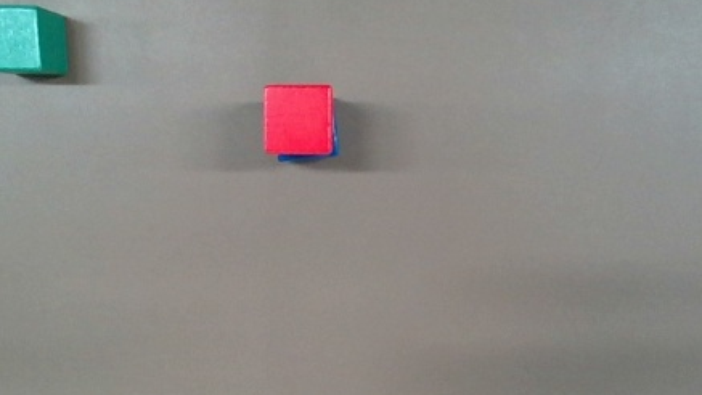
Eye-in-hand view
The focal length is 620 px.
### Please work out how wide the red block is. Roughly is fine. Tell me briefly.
Something like 5 centimetres.

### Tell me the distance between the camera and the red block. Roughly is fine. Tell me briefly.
Maybe 45 centimetres.

